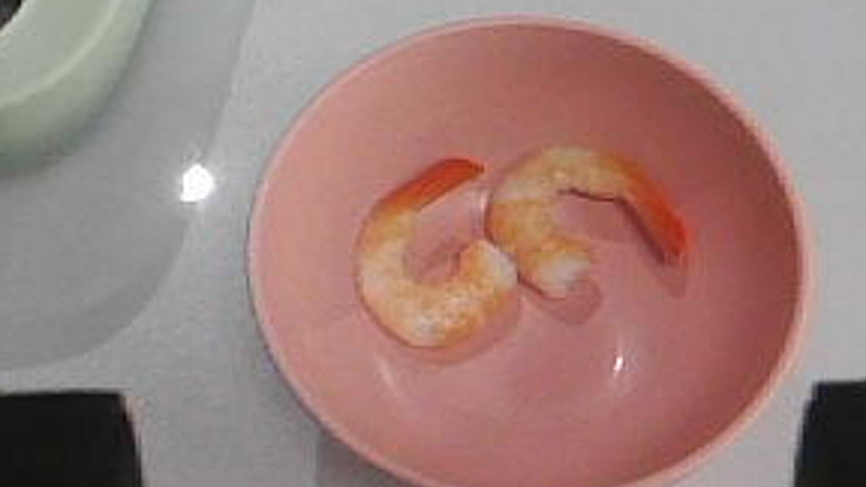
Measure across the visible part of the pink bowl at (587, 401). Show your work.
Real span ≈ 13.2 cm
Edges: (302, 118), (757, 411)
Span in pixels = √((757 - 302)² + (411 - 118)²) = 541 px
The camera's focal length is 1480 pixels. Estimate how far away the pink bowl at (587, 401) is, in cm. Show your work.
Depth = focal length × real span / span in pixels = 1480 × 13.2 / 541 = 36.1 cm
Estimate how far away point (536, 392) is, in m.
0.386
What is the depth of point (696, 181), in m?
0.393
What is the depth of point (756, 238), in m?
0.371
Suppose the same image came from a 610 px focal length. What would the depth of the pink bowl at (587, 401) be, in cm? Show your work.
Depth = focal length × real span / span in pixels = 610 × 13.2 / 541 = 14.9 cm
